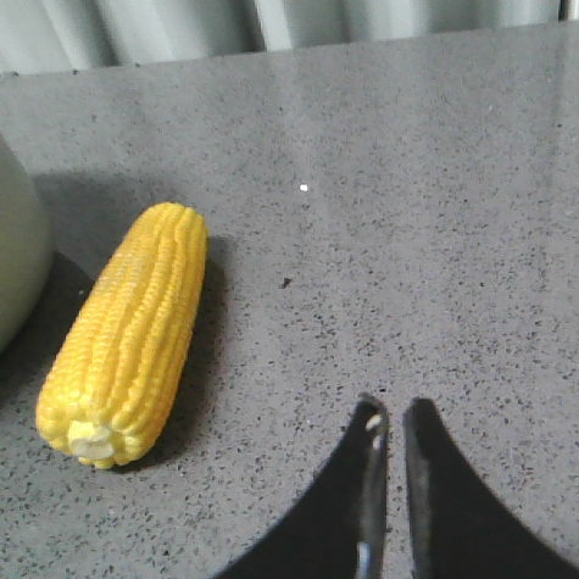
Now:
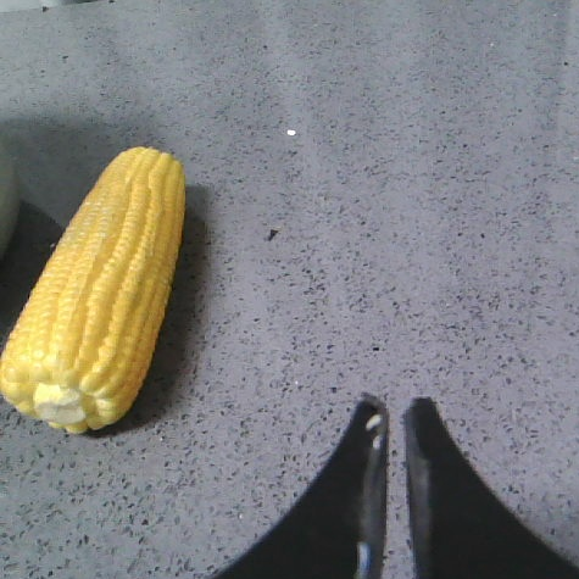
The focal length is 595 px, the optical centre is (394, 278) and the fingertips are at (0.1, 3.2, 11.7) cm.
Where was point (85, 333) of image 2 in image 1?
[116, 375]
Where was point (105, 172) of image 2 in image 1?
[135, 226]
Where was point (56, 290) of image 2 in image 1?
[91, 335]
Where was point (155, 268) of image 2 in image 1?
[179, 314]
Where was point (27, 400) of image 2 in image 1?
[61, 436]
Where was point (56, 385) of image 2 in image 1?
[89, 423]
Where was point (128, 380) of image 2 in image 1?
[154, 419]
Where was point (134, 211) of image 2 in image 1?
[162, 262]
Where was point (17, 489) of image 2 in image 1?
[47, 521]
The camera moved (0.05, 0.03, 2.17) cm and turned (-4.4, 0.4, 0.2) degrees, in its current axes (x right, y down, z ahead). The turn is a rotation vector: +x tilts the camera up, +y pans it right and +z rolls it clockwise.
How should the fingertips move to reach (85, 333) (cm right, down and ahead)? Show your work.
In image 1: (116, 375)
Lens distortion: small
Without the rotation = (116, 375) rotated by (4.4, -0.4, -0.2) degrees = (114, 330)
Shift in x = 114 - 85 = 29 px
Pixels from centre = 114 - 394 = -280 px
Depth = (focal length * move right - pixels from centre * move ahead) / shift = (595 * 0.05 - (-280) * 2.17) / 29 = (29.75 - (-607.6)) / 29 = 637.35 / 29 = 22.0 cm
Right of the camera = (x - centre x) * depth / focal length = (85 - 394) * 22.0 / 595 = -11.4 cm
Down from the camera = (y - centre y) * depth / focal length = (333 - 278) * 22.0 / 595 = 2.0 cm
Offset = (right, down, depth) - fingertips = (-11.4, 2.0, 22.0) - (0.1, 3.2, 11.7) = (-11.5, -1.2, 10.3) cm
Between the fingers? no
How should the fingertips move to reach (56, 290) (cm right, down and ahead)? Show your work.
In image 1: (91, 335)
Lens distortion: small
Without the rotation = (91, 335) rotated by (4.4, -0.4, -0.2) degrees = (87, 290)
Shift in x = 87 - 56 = 31 px
Pixels from centre = 87 - 394 = -307 px
Depth = (focal length * move right - pixels from centre * move ahead) / shift = (595 * 0.05 - (-307) * 2.17) / 31 = (29.75 - (-666.19)) / 31 = 695.94 / 31 = 22.4 cm
Right of the camera ≈ -12.5 cm
Down from the camera ≈ 0.5 cm
Offset = (right, down, depth) - fingertips = (-12.5, 0.5, 22.4) - (0.1, 3.2, 11.7) = (-12.6, -2.7, 10.7) cm
Between the fingers? no
